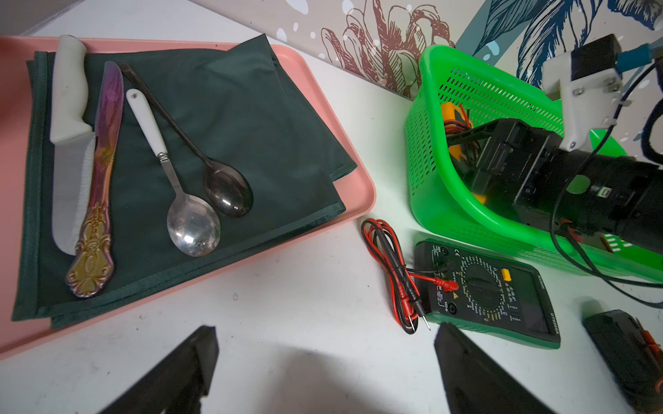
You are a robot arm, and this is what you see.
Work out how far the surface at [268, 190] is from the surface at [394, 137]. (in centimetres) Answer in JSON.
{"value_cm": 21.7}

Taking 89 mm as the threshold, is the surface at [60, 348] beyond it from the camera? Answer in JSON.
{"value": true}

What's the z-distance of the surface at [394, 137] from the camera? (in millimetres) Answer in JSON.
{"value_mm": 356}

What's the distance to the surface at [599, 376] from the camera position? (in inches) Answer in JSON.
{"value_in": 11.0}

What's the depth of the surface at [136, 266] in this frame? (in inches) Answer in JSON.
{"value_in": 6.9}

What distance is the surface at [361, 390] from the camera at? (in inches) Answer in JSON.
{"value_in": 7.6}

